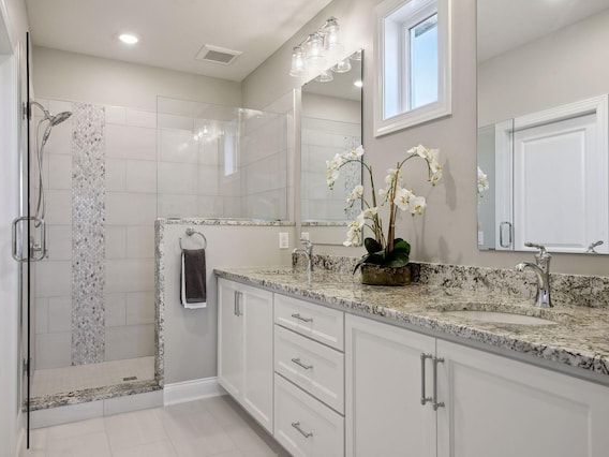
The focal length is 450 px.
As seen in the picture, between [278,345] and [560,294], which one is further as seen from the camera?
[278,345]

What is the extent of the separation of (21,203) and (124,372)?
5.29ft

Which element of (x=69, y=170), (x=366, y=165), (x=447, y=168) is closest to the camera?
(x=447, y=168)

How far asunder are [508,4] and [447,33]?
0.97 ft

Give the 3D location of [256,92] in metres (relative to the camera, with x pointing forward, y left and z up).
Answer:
(3.93, 0.42, 1.19)

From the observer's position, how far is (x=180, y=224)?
9.51 ft

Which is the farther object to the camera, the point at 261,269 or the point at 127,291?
the point at 127,291

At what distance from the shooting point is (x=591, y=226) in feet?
4.66

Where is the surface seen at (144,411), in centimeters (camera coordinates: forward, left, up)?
(277, 98, -112)

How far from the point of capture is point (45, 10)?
2.97 meters

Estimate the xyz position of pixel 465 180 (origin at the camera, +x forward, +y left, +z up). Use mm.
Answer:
(1863, -681, 201)

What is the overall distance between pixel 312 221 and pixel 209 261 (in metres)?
0.73

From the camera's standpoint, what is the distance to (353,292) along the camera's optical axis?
178cm

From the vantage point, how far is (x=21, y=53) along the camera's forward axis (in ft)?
8.21

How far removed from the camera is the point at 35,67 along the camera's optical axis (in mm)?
3555

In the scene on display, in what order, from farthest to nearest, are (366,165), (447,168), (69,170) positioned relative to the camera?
1. (69,170)
2. (366,165)
3. (447,168)

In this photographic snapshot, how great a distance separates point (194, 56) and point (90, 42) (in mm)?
768

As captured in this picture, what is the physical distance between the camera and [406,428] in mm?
1312

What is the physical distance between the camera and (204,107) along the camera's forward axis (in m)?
3.19

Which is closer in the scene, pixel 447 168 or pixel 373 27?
pixel 447 168

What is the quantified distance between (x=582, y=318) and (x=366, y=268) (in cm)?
96

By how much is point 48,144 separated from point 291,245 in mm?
2071

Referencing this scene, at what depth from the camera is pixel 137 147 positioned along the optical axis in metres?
3.82
